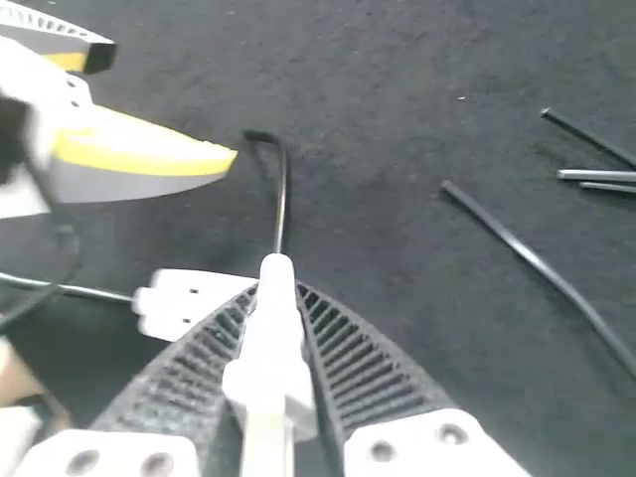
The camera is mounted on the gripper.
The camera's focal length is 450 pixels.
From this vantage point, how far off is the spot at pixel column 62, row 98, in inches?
The depth is 5.6 in.
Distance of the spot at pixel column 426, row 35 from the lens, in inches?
It's about 9.2 in away.
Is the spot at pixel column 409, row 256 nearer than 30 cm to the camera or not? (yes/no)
Yes.
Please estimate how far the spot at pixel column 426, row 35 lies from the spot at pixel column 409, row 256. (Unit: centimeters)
Straight line: 11.8 cm.
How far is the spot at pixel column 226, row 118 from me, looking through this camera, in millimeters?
226 mm, roughly.
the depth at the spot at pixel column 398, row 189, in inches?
Approximately 8.2 in.
